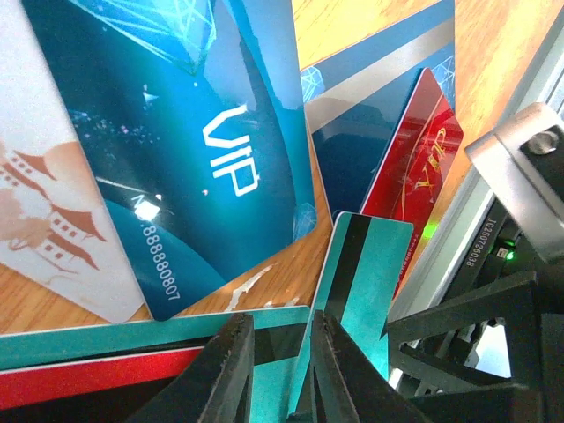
How far from the camera would you say the surface at (486,175) is? Report lengths in centimeters.
About 9.4 centimetres
distance from the surface at (486,175) to the surface at (201,185)? Report lengths in centimeters.
About 7.6 centimetres
Say the depth of the surface at (237,367). Report lengths in centimeters.
About 7.7 centimetres
Range to the surface at (479,108)? Report lengths in centimeters.
About 16.9 centimetres
Need to know the nearer one: the surface at (35,170) or the surface at (201,185).
The surface at (35,170)
Camera distance of the surface at (96,174)? Report lengths in centimeters.
About 6.2 centimetres
How far does the surface at (32,332) lie from the point of view of this shot? Report lengths in centimeters.
About 6.2 centimetres
